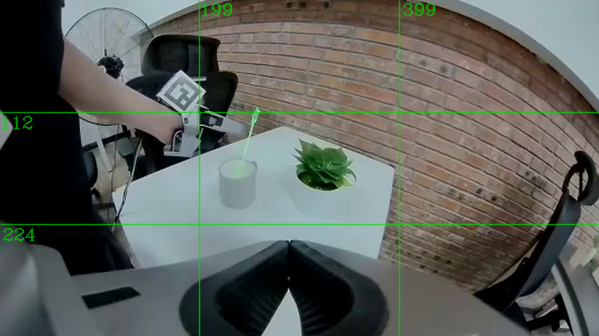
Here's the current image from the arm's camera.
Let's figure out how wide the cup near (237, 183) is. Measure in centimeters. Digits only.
8.0
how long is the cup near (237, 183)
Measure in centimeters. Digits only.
11.6
